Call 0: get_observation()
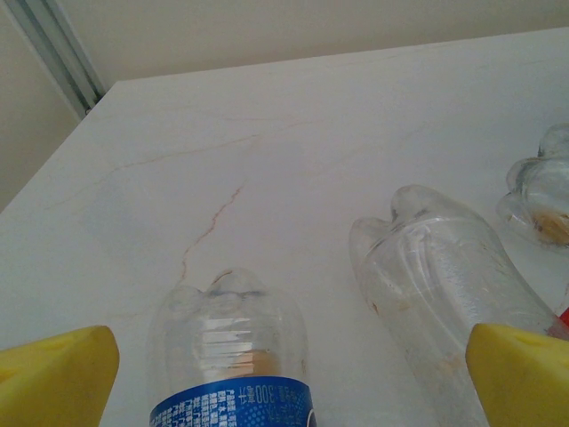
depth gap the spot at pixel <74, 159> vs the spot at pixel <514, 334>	25.0 cm
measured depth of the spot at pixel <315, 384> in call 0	15.8 cm
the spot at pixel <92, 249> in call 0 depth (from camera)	24.3 cm
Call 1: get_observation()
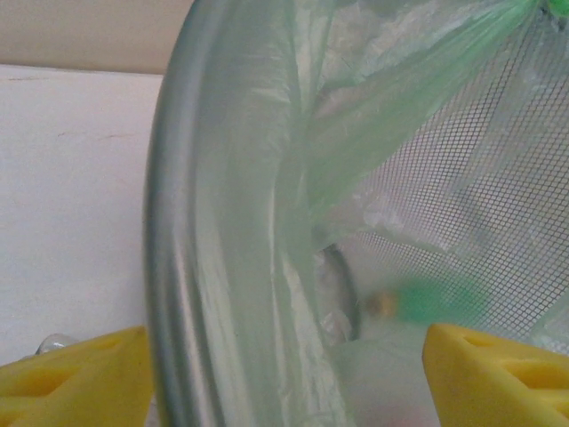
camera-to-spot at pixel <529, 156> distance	20.3 cm
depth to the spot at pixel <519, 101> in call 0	28.4 cm
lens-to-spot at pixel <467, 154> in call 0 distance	25.0 cm
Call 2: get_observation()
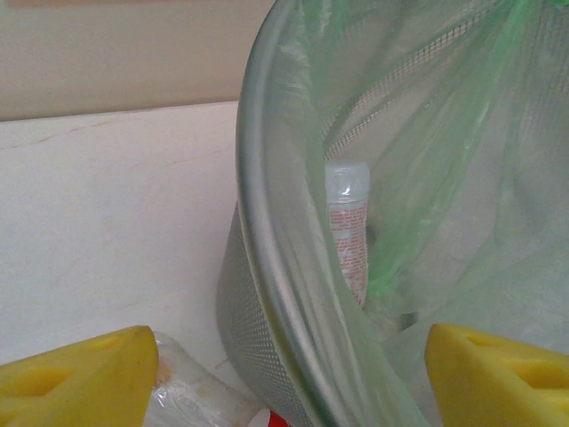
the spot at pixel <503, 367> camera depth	6.7 cm
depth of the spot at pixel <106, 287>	31.8 cm
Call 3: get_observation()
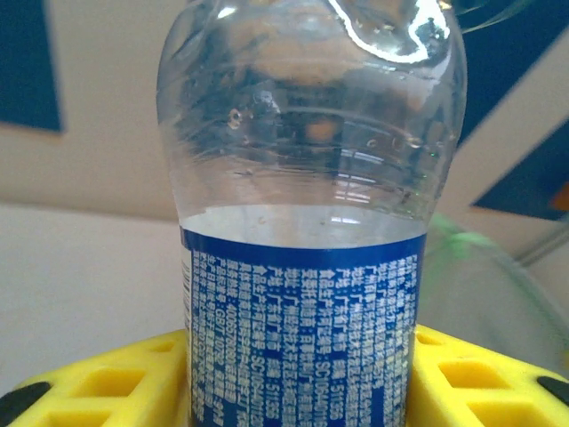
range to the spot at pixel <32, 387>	6.2 cm
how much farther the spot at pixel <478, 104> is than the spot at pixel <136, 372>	40.2 cm
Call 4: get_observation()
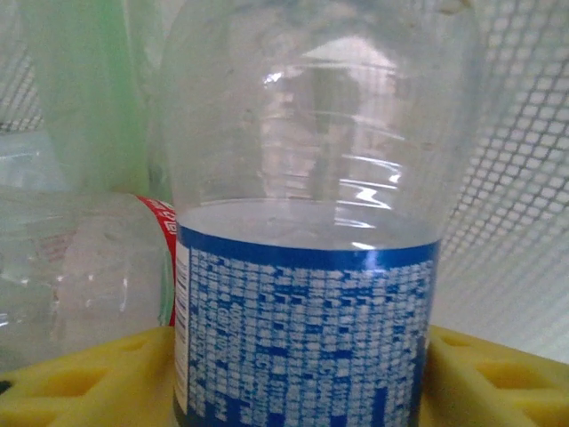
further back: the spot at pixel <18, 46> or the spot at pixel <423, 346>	the spot at pixel <18, 46>
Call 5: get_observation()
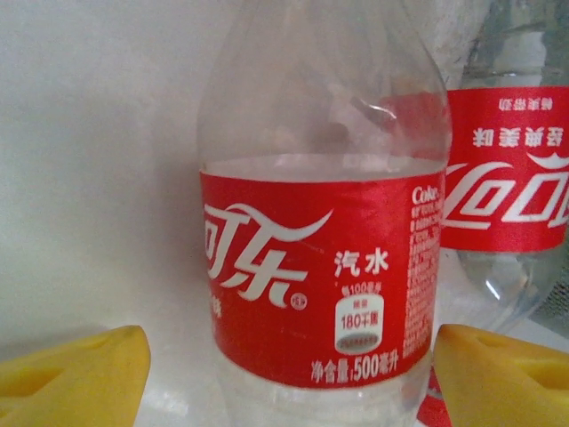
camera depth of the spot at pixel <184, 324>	11.1 cm
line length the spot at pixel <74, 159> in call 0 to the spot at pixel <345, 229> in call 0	27.0 cm
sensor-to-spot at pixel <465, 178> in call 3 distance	59.1 cm
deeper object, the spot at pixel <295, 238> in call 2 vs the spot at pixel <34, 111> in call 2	the spot at pixel <34, 111> in call 2
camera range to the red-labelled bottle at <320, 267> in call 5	7.0 cm
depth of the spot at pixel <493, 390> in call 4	6.0 cm
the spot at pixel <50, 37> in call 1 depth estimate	31.4 cm
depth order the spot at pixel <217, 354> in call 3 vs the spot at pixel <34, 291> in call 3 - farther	the spot at pixel <34, 291> in call 3
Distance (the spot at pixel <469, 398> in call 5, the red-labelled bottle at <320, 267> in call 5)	4.6 cm
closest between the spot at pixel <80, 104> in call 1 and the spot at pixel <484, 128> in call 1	the spot at pixel <484, 128> in call 1
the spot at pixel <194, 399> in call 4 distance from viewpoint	7.0 cm
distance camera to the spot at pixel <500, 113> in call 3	48.9 cm
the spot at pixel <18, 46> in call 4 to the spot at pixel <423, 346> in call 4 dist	29.1 cm
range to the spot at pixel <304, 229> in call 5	6.9 cm
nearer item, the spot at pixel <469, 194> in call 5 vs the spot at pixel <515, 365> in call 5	the spot at pixel <515, 365> in call 5
